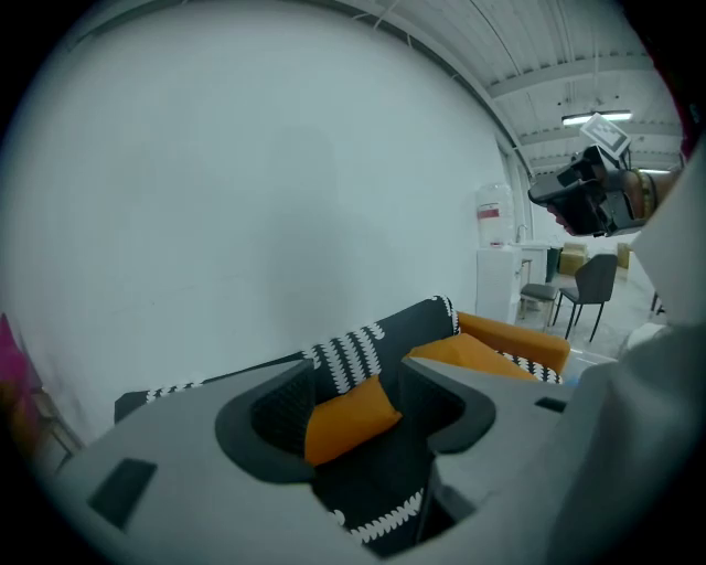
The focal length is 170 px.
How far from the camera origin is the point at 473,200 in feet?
3.359

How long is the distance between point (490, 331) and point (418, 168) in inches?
34.11

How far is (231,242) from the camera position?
0.394m

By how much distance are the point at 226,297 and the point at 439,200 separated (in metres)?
1.045

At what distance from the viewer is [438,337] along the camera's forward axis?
729mm

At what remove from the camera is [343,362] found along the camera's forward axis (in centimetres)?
52.3

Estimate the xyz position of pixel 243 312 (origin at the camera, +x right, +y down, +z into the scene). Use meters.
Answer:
(-0.330, 0.096, 0.427)

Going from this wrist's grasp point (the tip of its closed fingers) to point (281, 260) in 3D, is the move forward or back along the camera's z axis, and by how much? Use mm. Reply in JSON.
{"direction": "forward", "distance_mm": 361}

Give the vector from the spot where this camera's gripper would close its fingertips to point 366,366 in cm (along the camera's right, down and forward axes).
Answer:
(2.9, 25.7, 44.2)

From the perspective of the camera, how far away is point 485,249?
101.5cm

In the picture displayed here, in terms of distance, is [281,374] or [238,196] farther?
[238,196]

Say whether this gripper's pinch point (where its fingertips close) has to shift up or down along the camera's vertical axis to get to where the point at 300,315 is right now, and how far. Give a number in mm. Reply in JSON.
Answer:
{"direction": "down", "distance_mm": 60}

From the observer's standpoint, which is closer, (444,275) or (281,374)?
(281,374)

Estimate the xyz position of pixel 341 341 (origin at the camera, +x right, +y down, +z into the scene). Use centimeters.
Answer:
(-5.2, 21.4, 55.6)

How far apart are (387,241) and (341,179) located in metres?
0.295

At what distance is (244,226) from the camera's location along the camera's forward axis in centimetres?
40.8

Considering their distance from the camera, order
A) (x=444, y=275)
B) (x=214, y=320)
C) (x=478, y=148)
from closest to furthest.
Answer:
(x=214, y=320)
(x=444, y=275)
(x=478, y=148)

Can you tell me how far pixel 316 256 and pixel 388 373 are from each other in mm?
508

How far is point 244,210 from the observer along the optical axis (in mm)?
401

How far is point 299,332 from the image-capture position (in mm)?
516

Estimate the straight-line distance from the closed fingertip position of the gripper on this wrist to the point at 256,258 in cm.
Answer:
45.3

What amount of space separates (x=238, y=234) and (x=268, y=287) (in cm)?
17.5

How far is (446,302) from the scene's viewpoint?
80.8 centimetres

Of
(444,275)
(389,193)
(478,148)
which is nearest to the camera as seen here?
(389,193)

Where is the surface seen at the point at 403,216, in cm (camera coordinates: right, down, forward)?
(20.5, -27.7, 68.9)

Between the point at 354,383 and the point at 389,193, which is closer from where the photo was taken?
the point at 354,383

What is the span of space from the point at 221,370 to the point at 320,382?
0.319 metres
